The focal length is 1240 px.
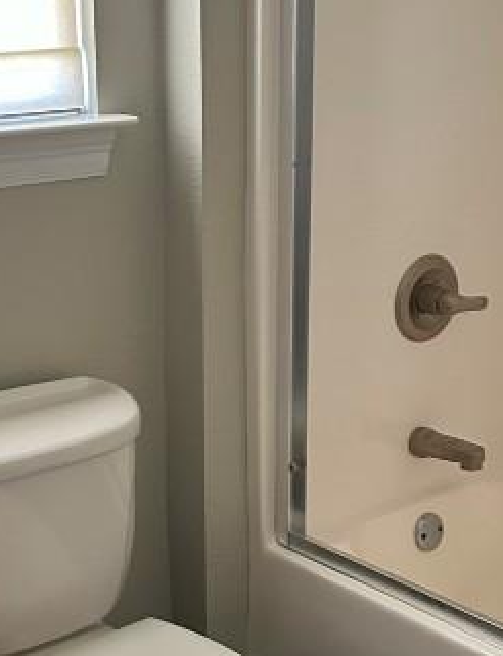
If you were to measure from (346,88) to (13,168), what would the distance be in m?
0.65

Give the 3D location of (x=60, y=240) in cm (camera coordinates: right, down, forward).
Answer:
(-32, -15, 206)

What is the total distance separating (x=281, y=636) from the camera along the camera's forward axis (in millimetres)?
2267

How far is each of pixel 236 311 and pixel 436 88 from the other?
64 centimetres

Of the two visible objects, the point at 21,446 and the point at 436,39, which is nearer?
the point at 21,446

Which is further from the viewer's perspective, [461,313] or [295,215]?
[461,313]

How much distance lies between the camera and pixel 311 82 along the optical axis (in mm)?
2150

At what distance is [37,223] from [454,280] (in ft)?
3.12

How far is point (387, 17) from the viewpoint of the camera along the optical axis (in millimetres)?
2328

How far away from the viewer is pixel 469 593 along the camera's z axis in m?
2.52

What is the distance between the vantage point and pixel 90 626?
193cm

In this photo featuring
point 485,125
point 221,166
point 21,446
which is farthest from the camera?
point 485,125

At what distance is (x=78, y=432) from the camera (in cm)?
183

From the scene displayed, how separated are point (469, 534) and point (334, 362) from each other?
1.69ft

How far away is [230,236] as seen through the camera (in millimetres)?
2139

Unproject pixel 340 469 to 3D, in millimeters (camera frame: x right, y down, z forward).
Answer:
(171, 274, 2400)

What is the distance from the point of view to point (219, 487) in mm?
2237

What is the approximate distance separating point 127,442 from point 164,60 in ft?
2.17

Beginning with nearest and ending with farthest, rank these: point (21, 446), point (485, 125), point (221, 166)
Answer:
point (21, 446), point (221, 166), point (485, 125)

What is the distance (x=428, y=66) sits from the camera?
243cm

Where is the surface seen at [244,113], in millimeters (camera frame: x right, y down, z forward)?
(-15, -355, 2112)

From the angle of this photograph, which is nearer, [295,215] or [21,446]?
[21,446]

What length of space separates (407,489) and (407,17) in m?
0.91
